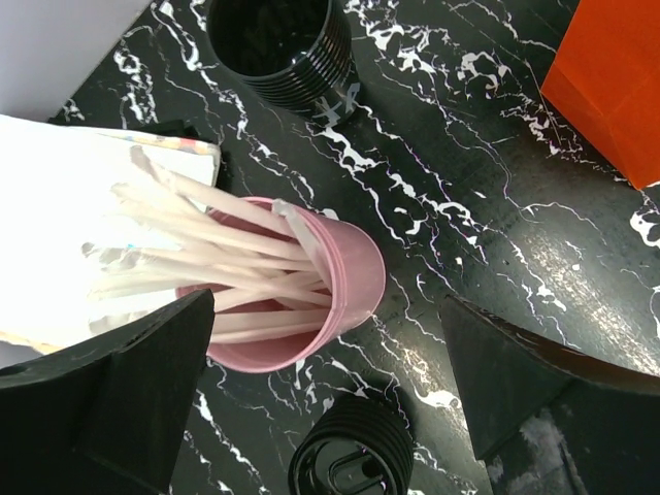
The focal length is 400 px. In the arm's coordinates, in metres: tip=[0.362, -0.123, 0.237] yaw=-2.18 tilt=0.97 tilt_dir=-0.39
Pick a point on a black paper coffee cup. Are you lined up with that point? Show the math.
Black paper coffee cup: at (285, 48)
Spot straight below the gripper: (403, 290)
Offset right in the image ~ -0.090 m
Offset up in the image ~ 0.202 m
Image right, in the arm's axes = (cos(yaw), sin(yaw)) = (cos(-2.18), sin(-2.18)) = (-0.572, -0.820)
Image up, in the arm's axes = (-sin(yaw), cos(yaw)) = (0.820, -0.572)
Move = offset right * image right + offset up * image up = -0.090 * (-0.572, -0.820) + 0.202 * (0.820, -0.572) = (0.217, -0.042) m
Goal = tip + move = (0.362, -0.123) + (0.217, -0.042) = (0.579, -0.165) m
Distance to move = sqrt(0.217**2 + (-0.042)**2) = 0.221 m
Lined up (within 0.02 m)? 0.221 >= 0.02, so no
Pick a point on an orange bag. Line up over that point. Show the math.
Orange bag: at (601, 83)
Spot straight below the gripper: (403, 290)
Offset right in the image ~ 0.137 m
Offset up in the image ~ 0.136 m
Image right, in the arm's axes = (cos(yaw), sin(yaw)) = (cos(-2.18), sin(-2.18)) = (-0.572, -0.820)
Image up, in the arm's axes = (-sin(yaw), cos(yaw)) = (0.820, -0.572)
Move = offset right * image right + offset up * image up = 0.137 * (-0.572, -0.820) + 0.136 * (0.820, -0.572) = (0.033, -0.190) m
Goal = tip + move = (0.362, -0.123) + (0.033, -0.190) = (0.395, -0.313) m
Distance to move = sqrt(0.033**2 + (-0.190)**2) = 0.193 m
Already lined up (within 0.02 m)? 0.193 >= 0.02, so no
